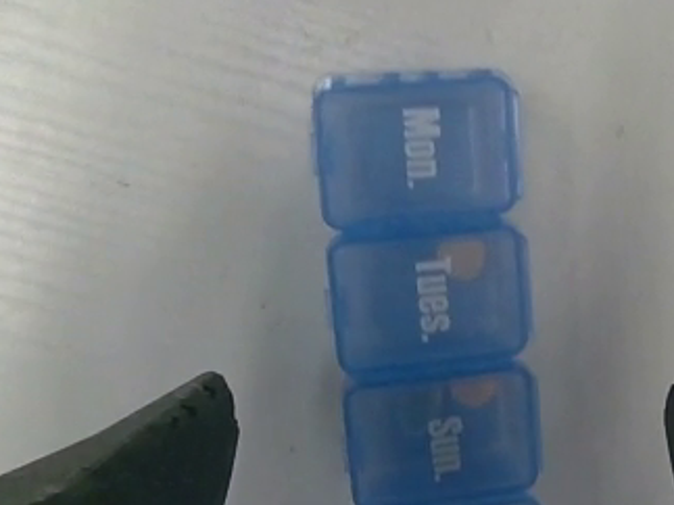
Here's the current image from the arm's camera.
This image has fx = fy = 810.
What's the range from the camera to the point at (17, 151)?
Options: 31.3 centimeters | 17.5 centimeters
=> 17.5 centimeters
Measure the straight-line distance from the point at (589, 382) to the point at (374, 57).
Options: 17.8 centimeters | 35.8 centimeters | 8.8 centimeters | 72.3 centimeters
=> 8.8 centimeters
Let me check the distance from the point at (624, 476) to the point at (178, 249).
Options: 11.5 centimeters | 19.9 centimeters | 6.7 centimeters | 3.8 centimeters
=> 11.5 centimeters
